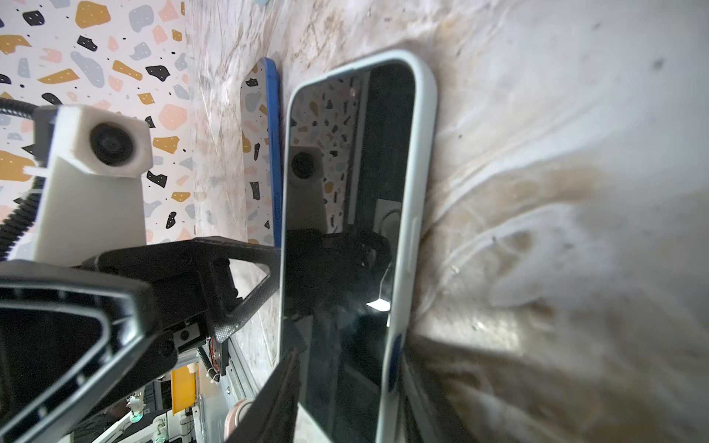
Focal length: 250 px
Q1. How far in front of the tool tip does the phone case at column 259, row 119 sit along the approach axis, ignoring sideways offset? Measure in inches. A rough figure will do. Number only.
A1. 5

Q2. Tell me the sideways offset of the phone case at column 259, row 119 relative to the end effector. Measure in inches. A rough figure will do. Number only. Use signs: + is right.
A2. -3

